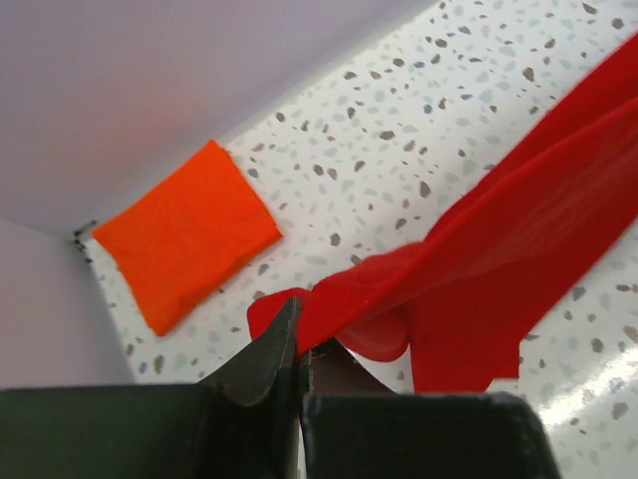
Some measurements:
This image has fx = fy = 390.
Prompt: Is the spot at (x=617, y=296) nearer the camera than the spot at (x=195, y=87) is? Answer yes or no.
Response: Yes

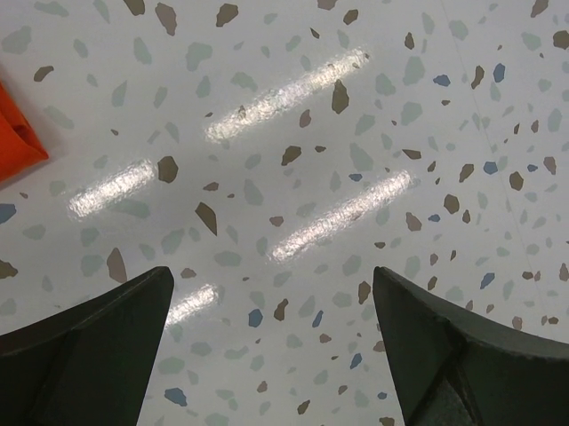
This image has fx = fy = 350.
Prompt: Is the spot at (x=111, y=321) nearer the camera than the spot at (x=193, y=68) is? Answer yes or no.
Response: Yes

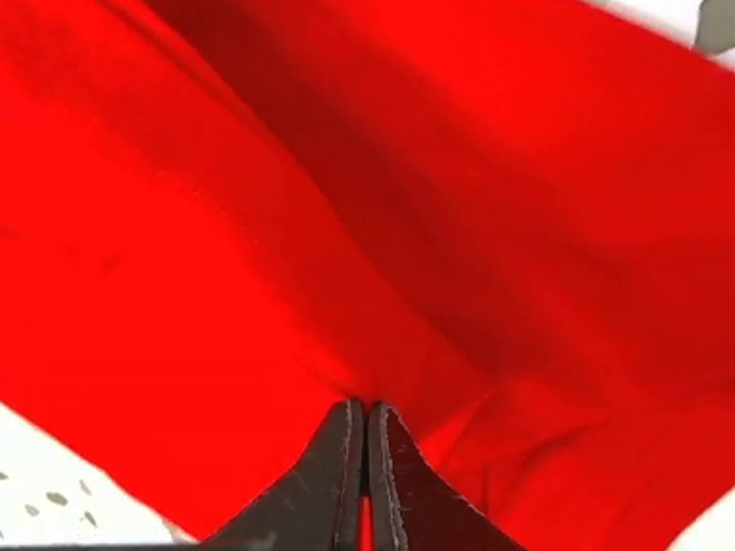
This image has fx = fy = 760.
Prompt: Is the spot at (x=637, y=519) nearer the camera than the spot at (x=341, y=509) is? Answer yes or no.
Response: No

